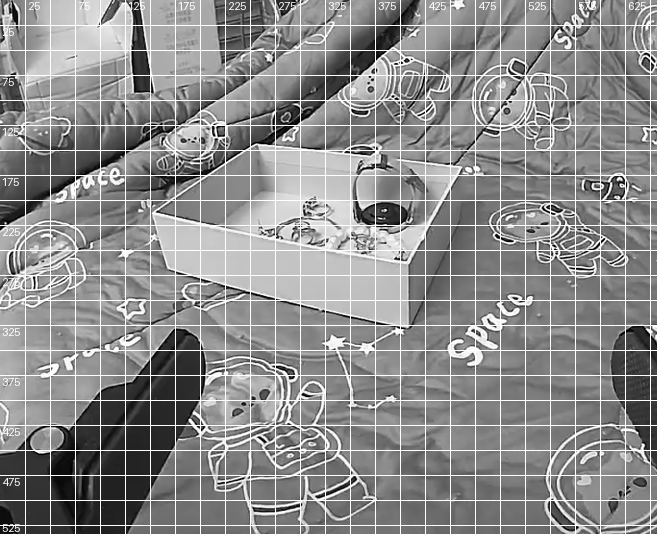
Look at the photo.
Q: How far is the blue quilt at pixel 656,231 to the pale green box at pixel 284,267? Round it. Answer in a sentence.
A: The distance separating the blue quilt at pixel 656,231 and the pale green box at pixel 284,267 is roughly 30 centimetres.
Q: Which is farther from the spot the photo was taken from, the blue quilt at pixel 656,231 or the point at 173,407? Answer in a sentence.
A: Between the blue quilt at pixel 656,231 and the point at 173,407, the one lying at greater depth is the blue quilt at pixel 656,231.
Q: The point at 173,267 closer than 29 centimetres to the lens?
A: No.
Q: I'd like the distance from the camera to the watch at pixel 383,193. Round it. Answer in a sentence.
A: Looking through the camera, the watch at pixel 383,193 is about 44 centimetres away.
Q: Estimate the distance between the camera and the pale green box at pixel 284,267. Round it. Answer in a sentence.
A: Looking through the camera, the pale green box at pixel 284,267 is about 33 centimetres away.
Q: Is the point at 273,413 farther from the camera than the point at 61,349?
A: No.
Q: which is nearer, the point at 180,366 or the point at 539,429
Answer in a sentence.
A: Comparing how far the point at 180,366 and the point at 539,429 are from the camera, the nearer is the point at 180,366.
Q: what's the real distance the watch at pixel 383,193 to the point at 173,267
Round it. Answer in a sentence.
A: The actual distance between the watch at pixel 383,193 and the point at 173,267 is close to 19 centimetres.
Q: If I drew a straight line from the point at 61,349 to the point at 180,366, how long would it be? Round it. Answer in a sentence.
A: The 3D distance between the point at 61,349 and the point at 180,366 comes to 25 centimetres.
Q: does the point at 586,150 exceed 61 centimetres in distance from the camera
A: No.
